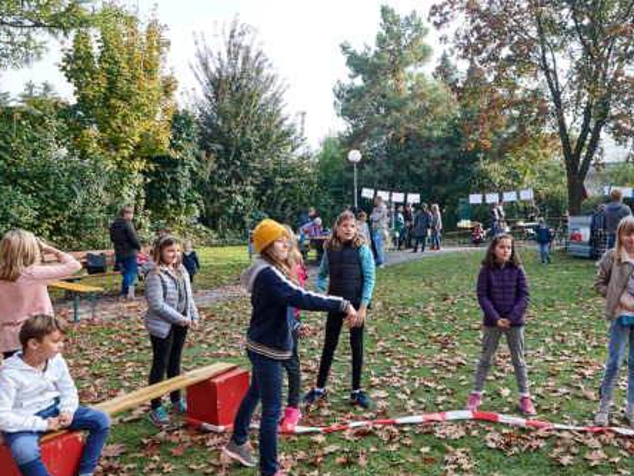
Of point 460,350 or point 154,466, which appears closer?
point 154,466

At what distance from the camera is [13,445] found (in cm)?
409

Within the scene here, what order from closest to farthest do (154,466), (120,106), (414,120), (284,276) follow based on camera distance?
(284,276)
(154,466)
(120,106)
(414,120)

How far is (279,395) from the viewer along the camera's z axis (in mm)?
4317

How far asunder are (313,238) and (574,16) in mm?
11825

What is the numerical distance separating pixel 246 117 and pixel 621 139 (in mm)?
19061

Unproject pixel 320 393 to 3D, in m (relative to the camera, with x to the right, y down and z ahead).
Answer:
(0.10, 1.69, 6.21)

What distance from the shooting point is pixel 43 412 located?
4.32m

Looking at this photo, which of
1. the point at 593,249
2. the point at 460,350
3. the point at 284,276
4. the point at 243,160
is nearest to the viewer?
the point at 284,276

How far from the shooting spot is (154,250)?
19.7 ft

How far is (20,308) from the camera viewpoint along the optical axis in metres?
5.13

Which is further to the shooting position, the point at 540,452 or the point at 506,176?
the point at 506,176

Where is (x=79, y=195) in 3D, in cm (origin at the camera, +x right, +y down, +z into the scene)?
(-818, -158, 2142)

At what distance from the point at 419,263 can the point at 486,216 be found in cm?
1404

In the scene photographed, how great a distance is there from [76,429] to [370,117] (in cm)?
3674

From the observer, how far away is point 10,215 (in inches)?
767

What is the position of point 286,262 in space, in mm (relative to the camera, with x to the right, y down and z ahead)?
(-197, 181, 4405)

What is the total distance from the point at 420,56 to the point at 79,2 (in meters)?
24.8

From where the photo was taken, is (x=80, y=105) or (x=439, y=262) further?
(x=80, y=105)

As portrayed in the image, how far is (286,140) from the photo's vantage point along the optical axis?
31869 millimetres

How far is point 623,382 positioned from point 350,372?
3374mm

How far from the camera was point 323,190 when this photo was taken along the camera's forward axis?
34.5 meters

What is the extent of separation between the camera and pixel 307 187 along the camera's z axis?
3260 cm
